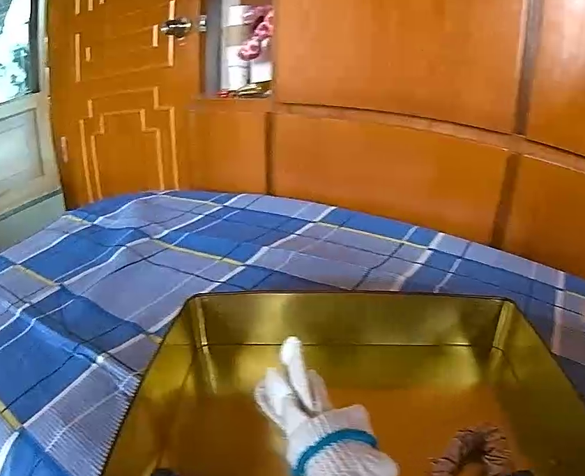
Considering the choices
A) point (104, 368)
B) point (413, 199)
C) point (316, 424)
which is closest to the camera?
point (316, 424)

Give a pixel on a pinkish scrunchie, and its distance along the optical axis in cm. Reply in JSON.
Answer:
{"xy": [470, 472], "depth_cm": 21.9}

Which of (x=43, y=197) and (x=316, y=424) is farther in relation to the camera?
(x=43, y=197)

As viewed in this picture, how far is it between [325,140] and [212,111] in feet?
0.86

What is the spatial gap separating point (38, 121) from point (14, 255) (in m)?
3.09

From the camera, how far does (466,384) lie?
303mm

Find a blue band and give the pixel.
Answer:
(344,436)

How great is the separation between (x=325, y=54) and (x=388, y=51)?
100 millimetres

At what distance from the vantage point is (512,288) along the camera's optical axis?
17.52 inches

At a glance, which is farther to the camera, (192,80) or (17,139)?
(17,139)

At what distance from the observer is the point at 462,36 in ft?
1.65

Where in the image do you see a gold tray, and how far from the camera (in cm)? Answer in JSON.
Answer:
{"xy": [570, 400], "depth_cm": 21.9}

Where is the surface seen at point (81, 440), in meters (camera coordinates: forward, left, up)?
(0.255, 0.156, -0.132)

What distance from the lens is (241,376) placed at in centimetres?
32.1

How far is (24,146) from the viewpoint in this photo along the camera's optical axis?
9.674 ft

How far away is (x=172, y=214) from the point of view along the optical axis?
0.68 metres

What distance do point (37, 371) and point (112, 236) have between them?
311 mm

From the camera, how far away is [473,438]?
23.5cm

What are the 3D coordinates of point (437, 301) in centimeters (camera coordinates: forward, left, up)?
(33.7, -11.9, -5.0)

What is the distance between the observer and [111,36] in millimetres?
1362
